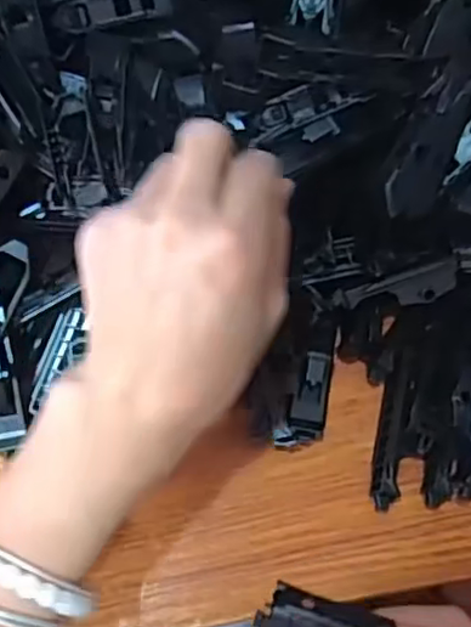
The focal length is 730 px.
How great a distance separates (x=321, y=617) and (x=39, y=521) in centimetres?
11.0

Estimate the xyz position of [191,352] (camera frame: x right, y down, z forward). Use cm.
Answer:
(-1.5, 1.3, 24.5)

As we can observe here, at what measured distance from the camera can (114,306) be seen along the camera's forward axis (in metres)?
0.254

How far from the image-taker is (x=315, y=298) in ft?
1.175

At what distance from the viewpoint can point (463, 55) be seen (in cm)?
31.4

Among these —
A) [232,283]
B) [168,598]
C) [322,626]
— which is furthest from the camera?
[168,598]

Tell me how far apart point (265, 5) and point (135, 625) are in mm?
282

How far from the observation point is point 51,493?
0.801ft

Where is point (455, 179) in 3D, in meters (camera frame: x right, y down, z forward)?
(0.096, -0.059, 0.331)

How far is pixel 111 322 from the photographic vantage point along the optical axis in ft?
0.840

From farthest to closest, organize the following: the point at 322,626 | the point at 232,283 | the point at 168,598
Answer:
the point at 168,598 > the point at 322,626 > the point at 232,283

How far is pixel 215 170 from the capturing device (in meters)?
0.257

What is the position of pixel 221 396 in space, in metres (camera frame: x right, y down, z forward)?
(-0.005, 0.030, 0.258)

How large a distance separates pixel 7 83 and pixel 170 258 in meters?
0.136

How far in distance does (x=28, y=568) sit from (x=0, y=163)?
16.6 cm

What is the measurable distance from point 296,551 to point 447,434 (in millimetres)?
88

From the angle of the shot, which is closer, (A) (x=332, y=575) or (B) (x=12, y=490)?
(B) (x=12, y=490)

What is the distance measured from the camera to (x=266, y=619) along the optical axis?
27.0 cm

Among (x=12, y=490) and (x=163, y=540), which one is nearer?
(x=12, y=490)

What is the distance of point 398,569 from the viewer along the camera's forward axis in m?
0.334

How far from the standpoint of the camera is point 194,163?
254 mm

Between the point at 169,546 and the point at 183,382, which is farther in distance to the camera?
the point at 169,546

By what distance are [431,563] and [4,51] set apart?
0.296m
